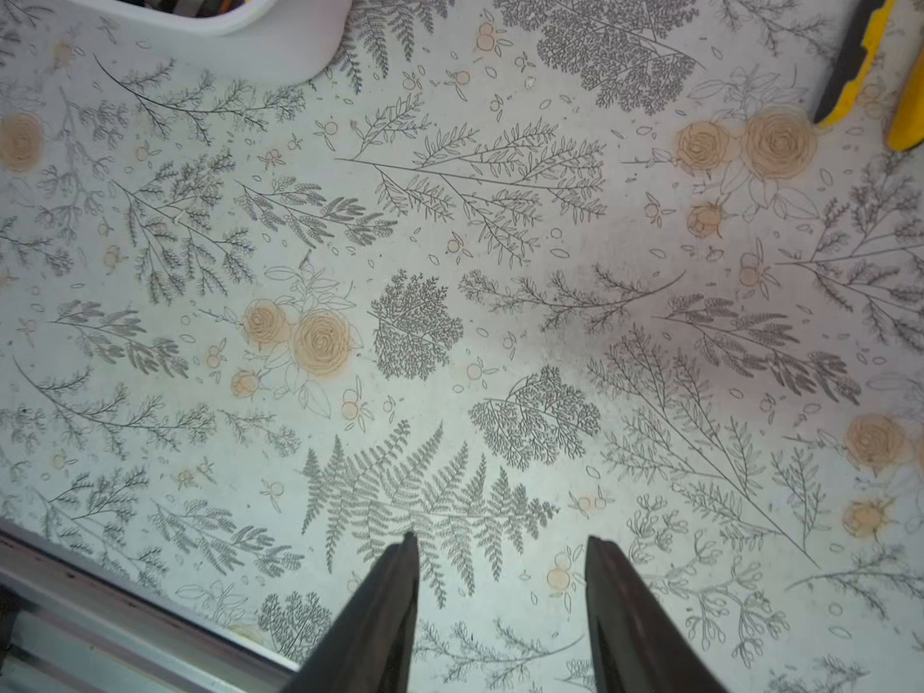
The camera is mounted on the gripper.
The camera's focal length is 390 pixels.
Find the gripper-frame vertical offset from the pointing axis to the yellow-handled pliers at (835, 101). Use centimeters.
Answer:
The gripper's vertical error to the yellow-handled pliers at (835, 101), expressed in its own frame, is 10.3 cm up.
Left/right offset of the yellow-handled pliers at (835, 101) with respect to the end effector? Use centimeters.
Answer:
The lateral shift required before the jaws line up with the yellow-handled pliers at (835, 101) is 18.6 cm to the right.
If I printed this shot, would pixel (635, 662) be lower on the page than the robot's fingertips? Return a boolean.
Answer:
True.
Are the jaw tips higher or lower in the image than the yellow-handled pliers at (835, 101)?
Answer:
In the image, the jaw tips appear lower than the yellow-handled pliers at (835, 101).
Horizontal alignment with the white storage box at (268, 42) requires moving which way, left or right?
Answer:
Aligning the TCP with the white storage box at (268, 42) requires a shift to the left.
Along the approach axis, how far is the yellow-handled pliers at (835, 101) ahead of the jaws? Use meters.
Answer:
The remaining forward travel before the fingers are even with the yellow-handled pliers at (835, 101) is 0.190 m.
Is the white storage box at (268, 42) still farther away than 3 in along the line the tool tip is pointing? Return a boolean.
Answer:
True
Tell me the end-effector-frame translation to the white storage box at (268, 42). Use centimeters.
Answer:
The fingertips will meet the white storage box at (268, 42) after a gripper-frame move of 13.0 cm to the left, 13.1 cm up and 20.4 cm forward.
